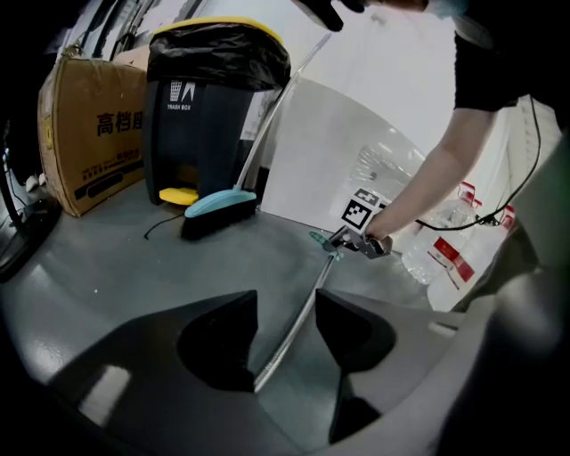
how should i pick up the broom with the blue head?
grab it by its long thin handle rather than by the bristles.
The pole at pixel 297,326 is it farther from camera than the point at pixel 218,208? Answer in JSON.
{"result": false}
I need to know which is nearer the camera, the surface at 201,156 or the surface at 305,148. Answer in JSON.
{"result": "surface at 201,156"}
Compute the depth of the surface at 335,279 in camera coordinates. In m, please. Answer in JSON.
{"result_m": 0.376}
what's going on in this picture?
a gripper is held over a grey floor while someone's arm reaches down on the right, with a trash bin, a blue broom, a cardboard box and some clear plastic bottles around.
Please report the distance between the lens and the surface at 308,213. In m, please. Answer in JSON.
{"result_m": 0.544}
